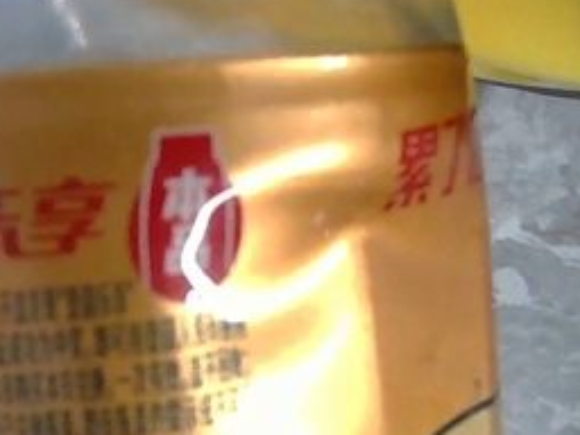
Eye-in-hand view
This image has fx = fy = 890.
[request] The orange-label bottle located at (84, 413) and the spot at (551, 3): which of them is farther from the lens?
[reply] The spot at (551, 3) is deeper.
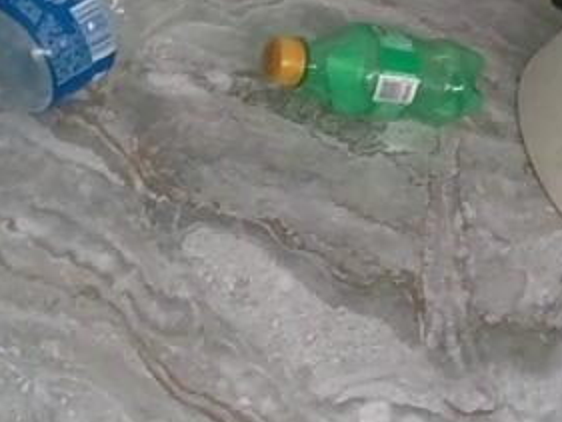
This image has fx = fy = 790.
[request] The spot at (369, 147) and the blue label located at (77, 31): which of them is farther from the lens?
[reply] The spot at (369, 147) is deeper.
